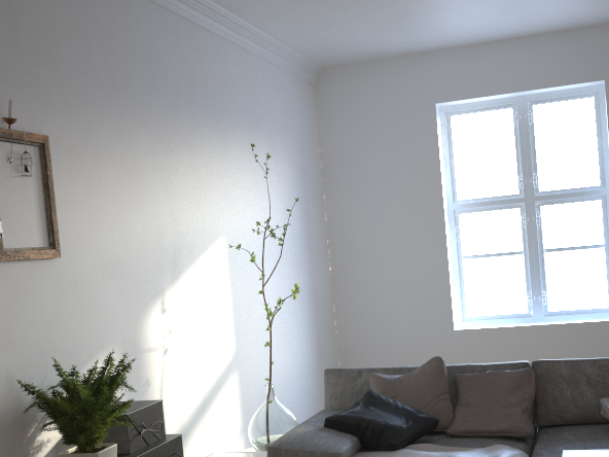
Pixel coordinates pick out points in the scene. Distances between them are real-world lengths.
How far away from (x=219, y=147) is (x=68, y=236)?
1757mm

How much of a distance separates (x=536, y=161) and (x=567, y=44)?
2.82ft

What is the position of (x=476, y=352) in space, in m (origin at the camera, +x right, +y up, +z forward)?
(1.30, -0.94, 6.87)

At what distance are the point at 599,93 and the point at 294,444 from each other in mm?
4089

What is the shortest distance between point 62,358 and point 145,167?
3.85ft

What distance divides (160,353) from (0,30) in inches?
65.0

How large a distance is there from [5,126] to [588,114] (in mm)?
4816

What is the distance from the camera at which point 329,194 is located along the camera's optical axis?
23.6 ft

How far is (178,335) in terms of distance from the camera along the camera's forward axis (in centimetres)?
446

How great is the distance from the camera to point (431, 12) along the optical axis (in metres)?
5.81

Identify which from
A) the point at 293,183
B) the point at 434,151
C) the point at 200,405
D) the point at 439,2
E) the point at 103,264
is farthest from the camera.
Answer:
the point at 434,151

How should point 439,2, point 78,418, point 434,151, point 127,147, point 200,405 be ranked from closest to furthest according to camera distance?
point 78,418
point 127,147
point 200,405
point 439,2
point 434,151

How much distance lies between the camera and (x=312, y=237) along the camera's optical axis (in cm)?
682

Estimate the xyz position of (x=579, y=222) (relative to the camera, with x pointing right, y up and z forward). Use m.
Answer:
(2.06, 0.04, 6.89)

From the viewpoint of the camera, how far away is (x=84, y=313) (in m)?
3.65

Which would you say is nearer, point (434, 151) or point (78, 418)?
point (78, 418)

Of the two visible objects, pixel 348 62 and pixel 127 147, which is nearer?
pixel 127 147

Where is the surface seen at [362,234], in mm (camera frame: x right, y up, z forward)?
(452, -47, 7127)

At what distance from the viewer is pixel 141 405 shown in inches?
145

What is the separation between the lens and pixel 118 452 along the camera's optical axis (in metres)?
3.50

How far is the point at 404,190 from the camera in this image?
703 centimetres

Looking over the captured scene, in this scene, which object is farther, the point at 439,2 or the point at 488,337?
the point at 488,337

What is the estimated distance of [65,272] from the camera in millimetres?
3551
